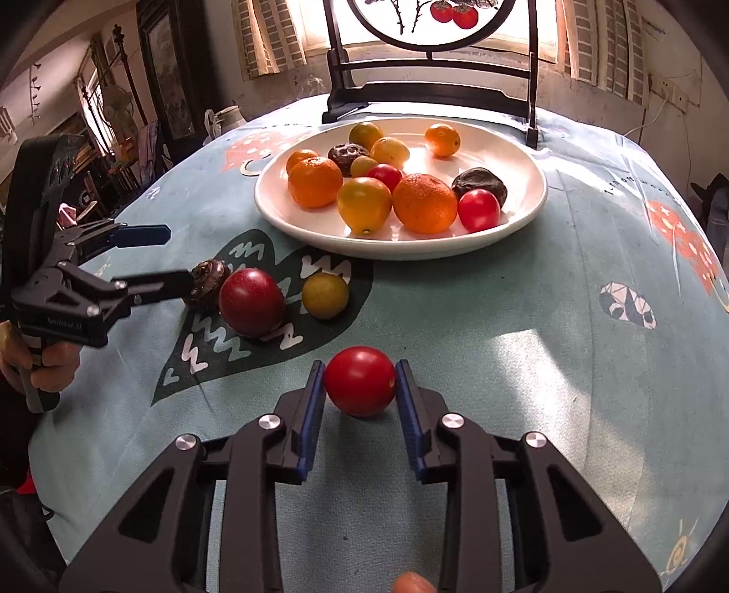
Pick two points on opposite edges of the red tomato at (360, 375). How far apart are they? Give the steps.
Physical span ≈ 3.0 cm
Edges: (360, 345), (360, 418)
Span in pixels = 418 - 345 = 73 px
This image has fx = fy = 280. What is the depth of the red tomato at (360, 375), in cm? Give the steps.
Distance = focal length * physical span / span in pixels = 280 * 3.0 / 73 = 11.5 cm
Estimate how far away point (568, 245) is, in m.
0.162
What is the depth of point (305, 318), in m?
0.167
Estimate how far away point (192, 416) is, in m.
0.131
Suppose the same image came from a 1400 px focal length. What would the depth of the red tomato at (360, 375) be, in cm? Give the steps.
Distance = focal length * physical span / span in pixels = 1400 * 3.0 / 73 = 57.5 cm
